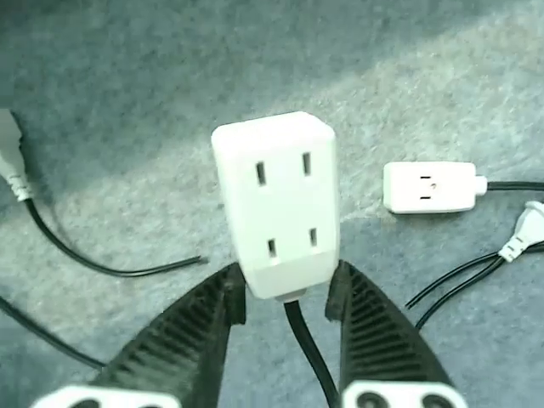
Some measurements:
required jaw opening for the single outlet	3.0 cm
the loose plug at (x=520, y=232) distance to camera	24.1 cm
